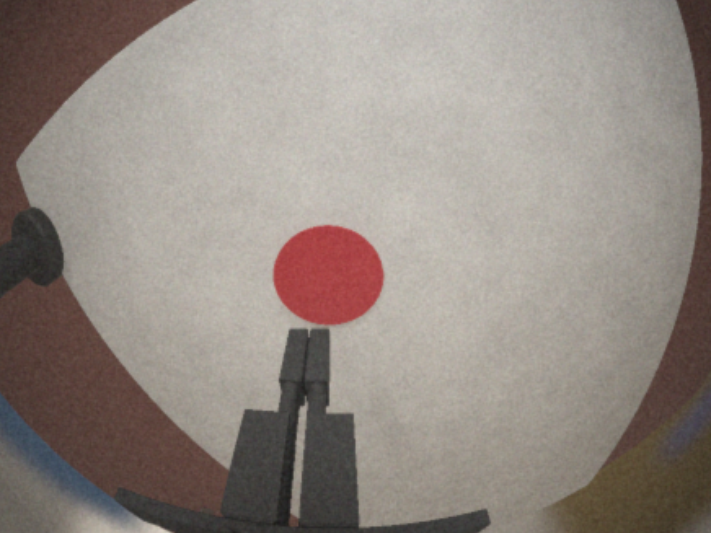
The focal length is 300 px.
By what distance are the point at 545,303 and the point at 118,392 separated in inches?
78.89

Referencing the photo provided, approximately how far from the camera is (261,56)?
0.167 metres

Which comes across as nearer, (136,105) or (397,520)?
(136,105)

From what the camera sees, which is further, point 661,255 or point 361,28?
point 661,255

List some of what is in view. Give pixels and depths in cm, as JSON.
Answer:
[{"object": "coaster", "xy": [328, 274], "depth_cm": 23.8}]

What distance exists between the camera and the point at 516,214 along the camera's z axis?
22.7cm

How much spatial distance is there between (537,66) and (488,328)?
242 mm

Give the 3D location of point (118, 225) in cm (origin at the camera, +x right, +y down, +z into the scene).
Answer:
(-21.1, -3.4, 21.2)

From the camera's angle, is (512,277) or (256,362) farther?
(256,362)

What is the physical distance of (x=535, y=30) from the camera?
0.159 m

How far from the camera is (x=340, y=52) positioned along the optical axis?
170 millimetres

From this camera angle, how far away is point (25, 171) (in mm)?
174

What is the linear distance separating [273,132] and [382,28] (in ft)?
0.353

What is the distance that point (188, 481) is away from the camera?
5.855 ft

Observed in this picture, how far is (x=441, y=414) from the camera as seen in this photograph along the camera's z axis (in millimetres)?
334

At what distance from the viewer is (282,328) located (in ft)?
0.864

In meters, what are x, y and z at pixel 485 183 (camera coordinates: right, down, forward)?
(0.101, -0.064, 0.215)

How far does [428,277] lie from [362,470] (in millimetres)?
333
